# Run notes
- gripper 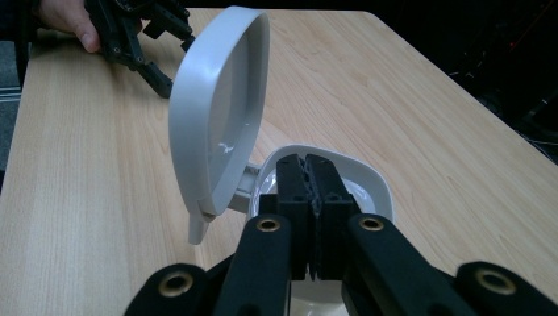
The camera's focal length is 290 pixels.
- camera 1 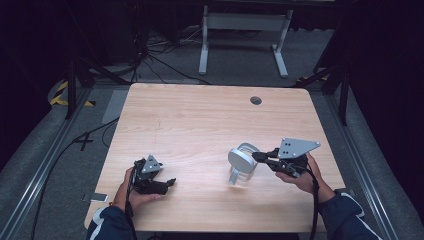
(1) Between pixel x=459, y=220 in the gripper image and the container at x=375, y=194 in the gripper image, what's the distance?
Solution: 18.9 cm
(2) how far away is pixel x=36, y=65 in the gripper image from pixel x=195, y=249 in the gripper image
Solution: 29.4 cm
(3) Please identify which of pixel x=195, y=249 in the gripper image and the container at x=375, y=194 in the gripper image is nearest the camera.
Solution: the container at x=375, y=194 in the gripper image
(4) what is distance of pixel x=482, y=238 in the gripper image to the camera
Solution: 28.2 cm
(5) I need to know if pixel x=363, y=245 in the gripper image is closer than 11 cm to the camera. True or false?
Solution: true
